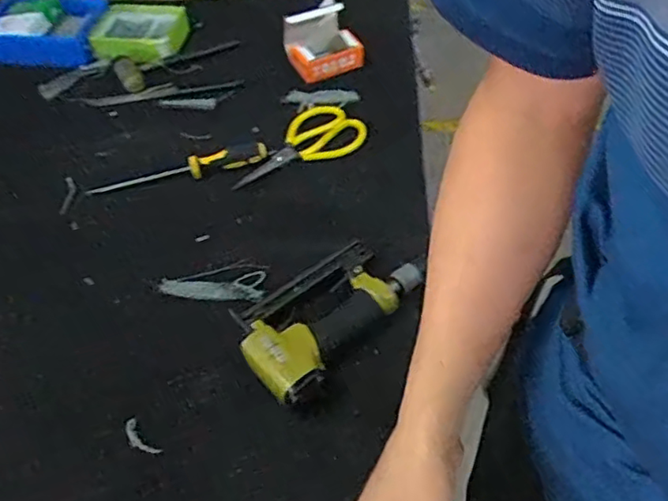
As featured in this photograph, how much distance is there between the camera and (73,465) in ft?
1.863

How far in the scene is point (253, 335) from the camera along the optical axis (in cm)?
62.3

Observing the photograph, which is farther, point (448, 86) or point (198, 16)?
point (448, 86)

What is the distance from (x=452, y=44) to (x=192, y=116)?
0.569 meters

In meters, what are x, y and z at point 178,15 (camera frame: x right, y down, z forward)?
(-0.282, -0.425, 1.082)

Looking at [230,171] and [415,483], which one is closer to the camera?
[415,483]

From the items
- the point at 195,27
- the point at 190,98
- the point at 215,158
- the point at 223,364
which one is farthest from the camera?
the point at 195,27

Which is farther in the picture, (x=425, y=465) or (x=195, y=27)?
(x=195, y=27)

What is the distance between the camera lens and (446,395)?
0.419 metres

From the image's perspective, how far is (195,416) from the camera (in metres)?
0.605

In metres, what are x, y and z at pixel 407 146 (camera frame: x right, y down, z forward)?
(0.108, -0.153, 0.879)

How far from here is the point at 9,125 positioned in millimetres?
878

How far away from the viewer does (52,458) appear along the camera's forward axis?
566 mm

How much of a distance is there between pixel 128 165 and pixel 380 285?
49.9 centimetres

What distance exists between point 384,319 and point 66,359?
339 millimetres

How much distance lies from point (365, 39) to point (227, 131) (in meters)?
0.279

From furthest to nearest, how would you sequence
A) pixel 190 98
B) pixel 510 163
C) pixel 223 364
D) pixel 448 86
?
pixel 448 86 > pixel 190 98 > pixel 223 364 > pixel 510 163

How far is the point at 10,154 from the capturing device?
0.864 meters

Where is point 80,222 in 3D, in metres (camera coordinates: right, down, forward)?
(-0.332, -0.037, 0.784)

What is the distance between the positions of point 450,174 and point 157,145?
64.7 centimetres

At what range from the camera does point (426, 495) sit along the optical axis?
41.7 centimetres

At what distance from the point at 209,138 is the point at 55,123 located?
0.230 meters

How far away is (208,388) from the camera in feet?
2.029
